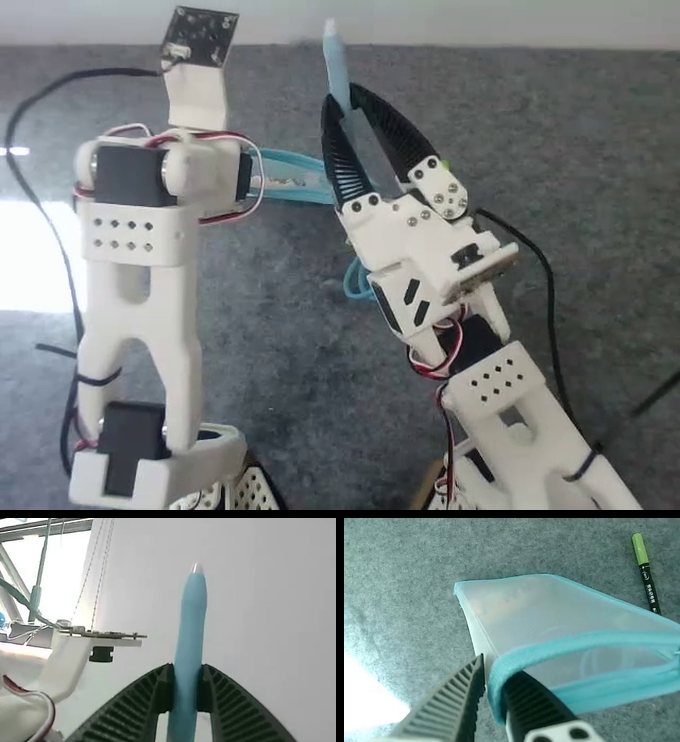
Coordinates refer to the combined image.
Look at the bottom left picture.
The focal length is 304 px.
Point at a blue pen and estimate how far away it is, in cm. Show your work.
Position in the image: (190, 624)
Opposite edges: (173, 667), (200, 669)
Size in the image = sqrt((200 - 173)**2 + (669 - 667)**2) = 27 px
Physical size ~ 1.1 cm
Distance = focal length * physical size / size in the image = 304 * 1.1 / 27 = 12.4 cm
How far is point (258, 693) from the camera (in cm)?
45.2
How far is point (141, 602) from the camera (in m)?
0.601
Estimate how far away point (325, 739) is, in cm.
40.2
